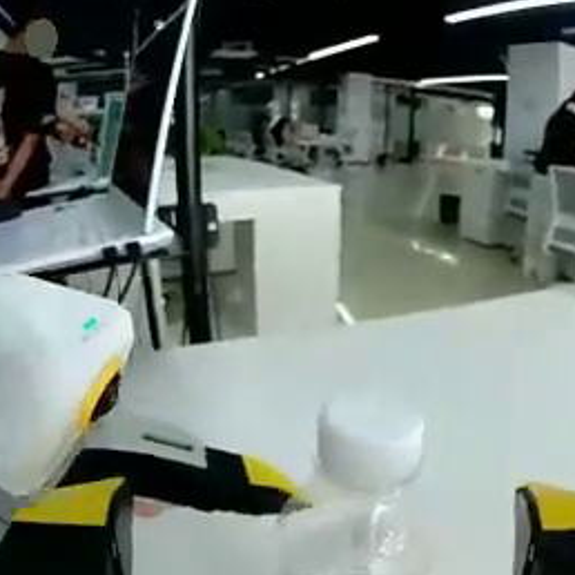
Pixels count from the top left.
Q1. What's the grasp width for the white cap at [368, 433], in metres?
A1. 0.030 meters

